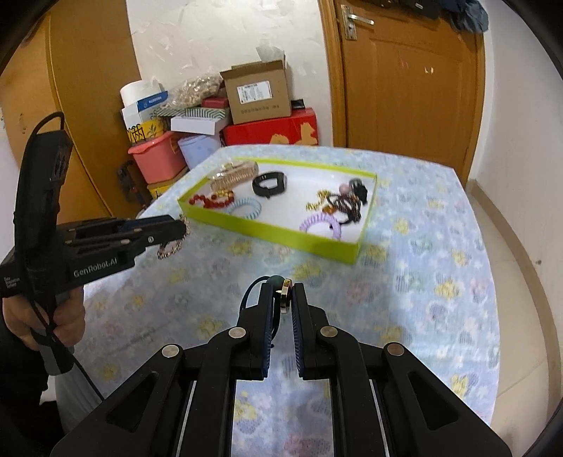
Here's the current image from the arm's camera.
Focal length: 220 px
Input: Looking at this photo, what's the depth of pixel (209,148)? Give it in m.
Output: Approximately 0.806m
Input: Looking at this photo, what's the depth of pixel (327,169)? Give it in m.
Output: Approximately 0.329m
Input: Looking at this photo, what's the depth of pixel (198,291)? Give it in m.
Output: Approximately 0.228m
